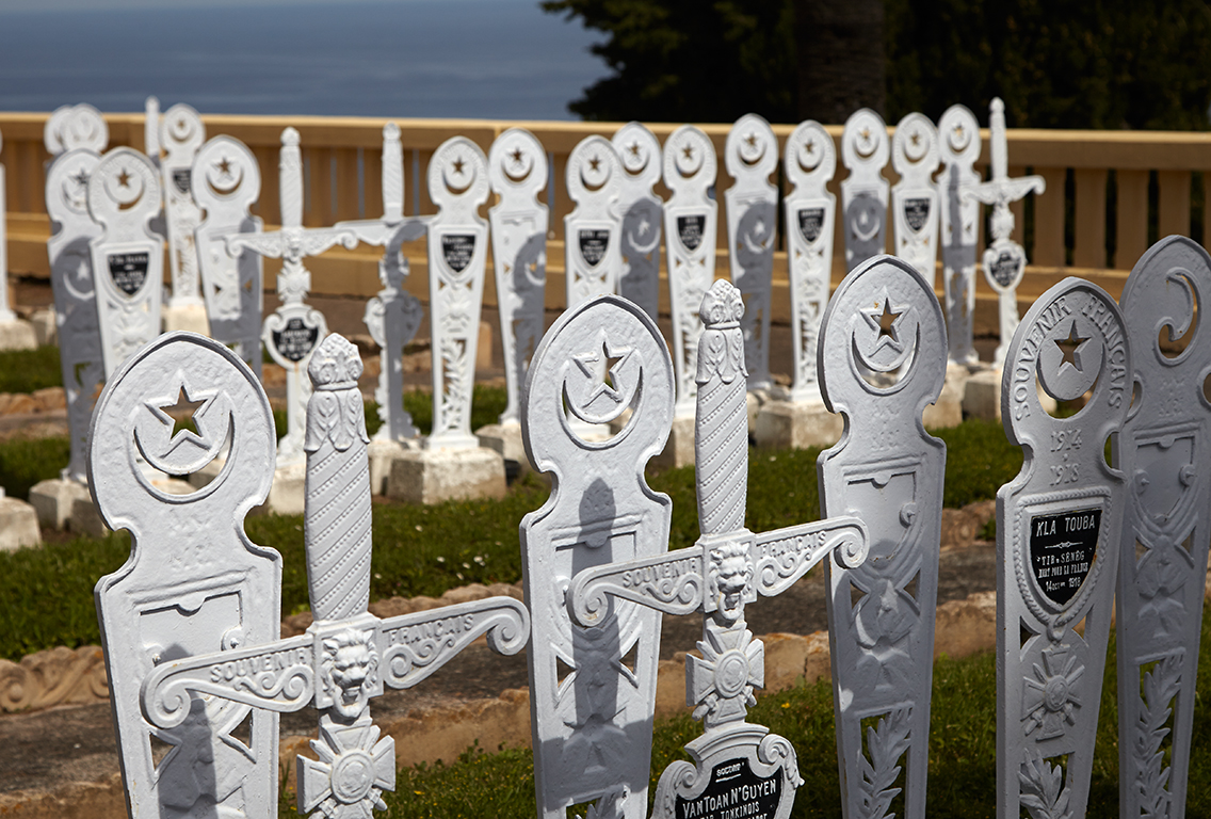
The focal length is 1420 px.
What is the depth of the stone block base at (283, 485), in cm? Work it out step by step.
Endpoints: (290, 464), (290, 515)
True size ≈ 23.8 cm
Size in the image = 515 - 464 = 51 px
Depth = focal length * true size / size in the image = 1420 * 23.8 / 51 = 662.7 cm
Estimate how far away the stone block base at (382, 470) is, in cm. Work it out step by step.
Endpoints: (399, 442), (371, 494)
True size ≈ 29.2 cm
Size in the image = sqrt((399 - 371)^2 + (494 - 442)^2) = 59 px
Depth = focal length * true size / size in the image = 1420 * 29.2 / 59 = 702.8 cm
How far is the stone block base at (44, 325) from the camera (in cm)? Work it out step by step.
Endpoints: (49, 305), (49, 345)
True size ≈ 30.9 cm
Size in the image = 345 - 305 = 40 px
Depth = focal length * true size / size in the image = 1420 * 30.9 / 40 = 1097.0 cm
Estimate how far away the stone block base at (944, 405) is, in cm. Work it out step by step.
Endpoints: (944, 384), (944, 428)
True size ≈ 25.9 cm
Size in the image = 428 - 384 = 44 px
Depth = focal length * true size / size in the image = 1420 * 25.9 / 44 = 835.9 cm
